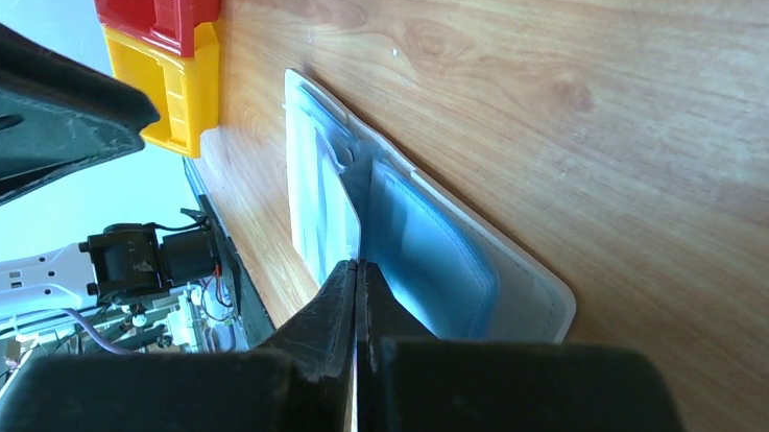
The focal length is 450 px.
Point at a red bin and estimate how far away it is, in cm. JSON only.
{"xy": [155, 3], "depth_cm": 28.8}
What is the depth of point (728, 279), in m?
0.067
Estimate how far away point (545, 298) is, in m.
0.099
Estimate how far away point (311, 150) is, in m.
0.188
